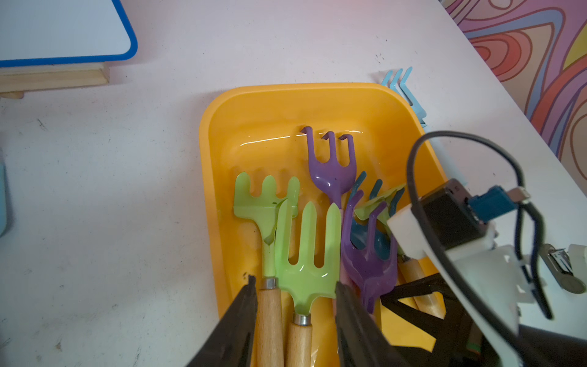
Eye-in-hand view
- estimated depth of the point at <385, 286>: 21.3 centimeters
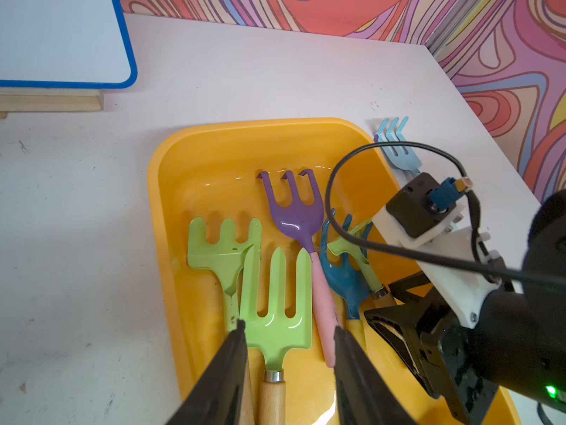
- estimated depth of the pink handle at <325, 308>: 24.4 centimeters
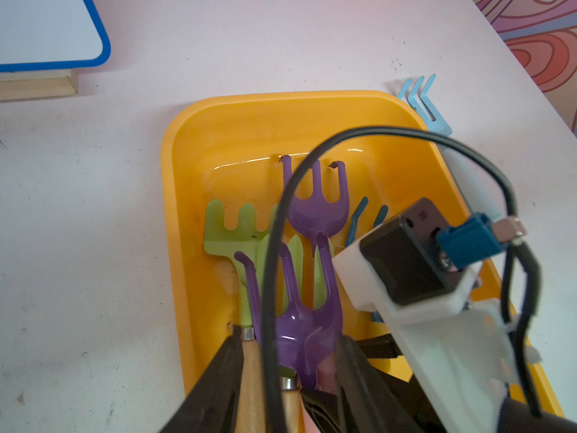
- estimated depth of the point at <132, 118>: 24.5 centimeters
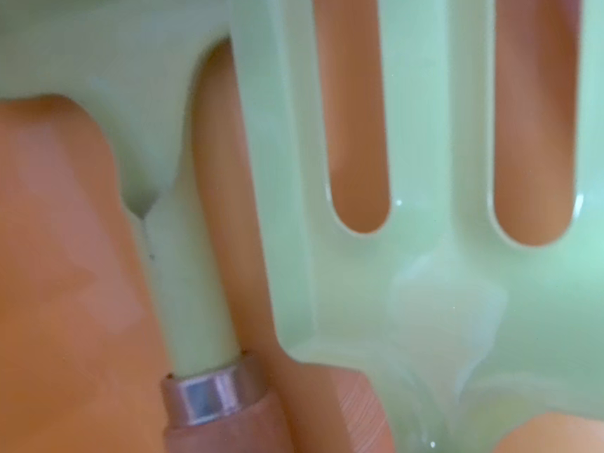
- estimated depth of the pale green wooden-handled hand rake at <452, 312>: 6.9 centimeters
